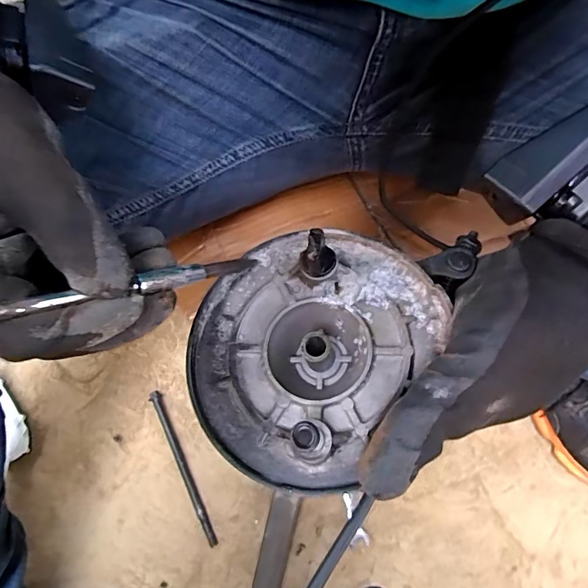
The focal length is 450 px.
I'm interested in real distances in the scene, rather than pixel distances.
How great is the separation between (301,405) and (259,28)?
0.231 metres

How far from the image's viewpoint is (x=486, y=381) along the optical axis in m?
0.168

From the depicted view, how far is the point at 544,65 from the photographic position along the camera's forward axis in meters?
0.267

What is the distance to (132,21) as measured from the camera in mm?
276

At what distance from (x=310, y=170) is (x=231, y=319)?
17.6 centimetres

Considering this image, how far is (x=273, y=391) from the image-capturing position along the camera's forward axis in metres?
0.215

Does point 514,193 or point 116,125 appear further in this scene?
point 116,125

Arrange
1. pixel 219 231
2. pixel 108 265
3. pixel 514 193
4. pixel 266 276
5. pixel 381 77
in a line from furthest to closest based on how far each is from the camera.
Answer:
pixel 219 231, pixel 381 77, pixel 266 276, pixel 514 193, pixel 108 265

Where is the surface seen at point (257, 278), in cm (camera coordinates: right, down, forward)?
(-1.9, -0.8, 23.9)

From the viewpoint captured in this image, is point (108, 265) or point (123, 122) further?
point (123, 122)

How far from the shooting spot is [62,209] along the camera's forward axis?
158 mm

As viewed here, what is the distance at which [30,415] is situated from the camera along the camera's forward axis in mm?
555

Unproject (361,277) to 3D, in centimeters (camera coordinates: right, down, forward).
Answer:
(3.5, -0.8, 22.9)

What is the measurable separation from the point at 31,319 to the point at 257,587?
44.9 cm

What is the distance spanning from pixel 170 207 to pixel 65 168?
6.47 inches

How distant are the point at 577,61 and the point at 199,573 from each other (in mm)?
582

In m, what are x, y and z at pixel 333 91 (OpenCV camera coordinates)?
(0.026, -0.134, 0.294)

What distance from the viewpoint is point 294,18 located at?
0.266 meters

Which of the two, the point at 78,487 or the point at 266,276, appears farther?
the point at 78,487

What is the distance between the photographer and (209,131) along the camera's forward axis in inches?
12.14

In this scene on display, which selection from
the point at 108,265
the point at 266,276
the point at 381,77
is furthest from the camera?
the point at 381,77

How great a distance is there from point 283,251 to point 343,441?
103mm

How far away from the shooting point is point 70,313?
0.164 m
